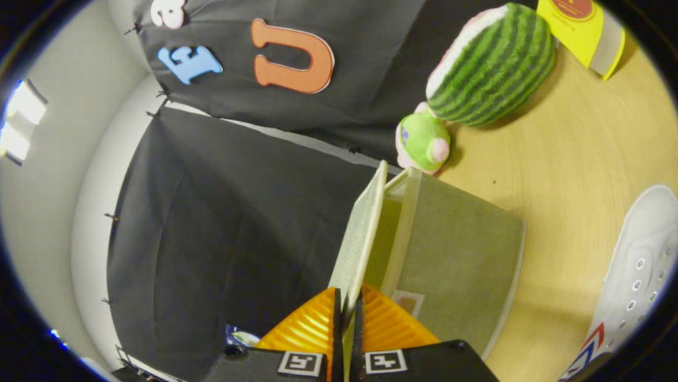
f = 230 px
The camera is separated from the spot at pixel (213, 167) by 1002 mm.
From the lens, the spot at pixel (309, 285) is about 1001 mm away.
The real-world distance between the spot at pixel (373, 169) and the spot at pixel (319, 231) is approximately 395 mm.
The straight-line distance between the spot at pixel (521, 274) and the spot at pixel (213, 167) is 1175 mm.
